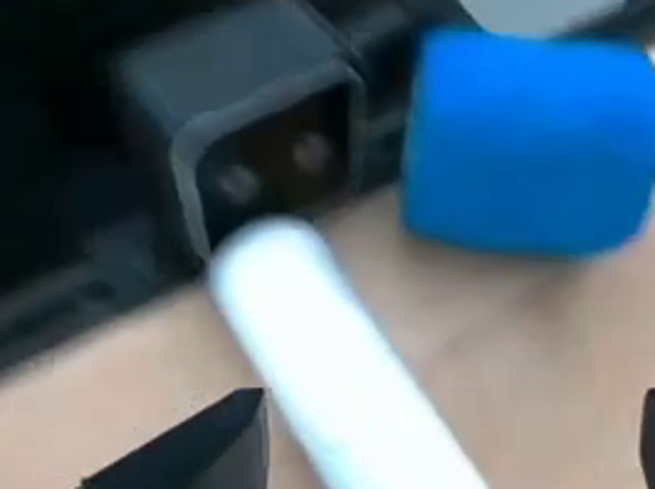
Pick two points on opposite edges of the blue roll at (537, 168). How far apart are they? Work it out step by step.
Physical span ≈ 4.9 cm
Opposite edges: (530, 252), (548, 40)
Apparent span = √((548 − 530)² + (252 − 40)²) = 213 px
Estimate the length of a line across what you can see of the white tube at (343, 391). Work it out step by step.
Physical span ≈ 2.5 cm
Opposite edges: (292, 426), (397, 356)
Apparent span = √((397 − 292)² + (426 − 356)²) = 126 px
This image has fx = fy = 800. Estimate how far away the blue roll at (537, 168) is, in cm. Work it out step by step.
Depth = focal length × physical span ÷ apparent span = 800 × 4.9 ÷ 213 = 18.4 cm
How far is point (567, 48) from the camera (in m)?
0.181
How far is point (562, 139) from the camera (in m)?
0.174
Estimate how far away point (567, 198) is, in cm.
18.2
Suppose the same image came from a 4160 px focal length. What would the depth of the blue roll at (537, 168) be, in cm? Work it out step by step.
Depth = focal length × physical span ÷ apparent span = 4160 × 4.9 ÷ 213 = 95.7 cm
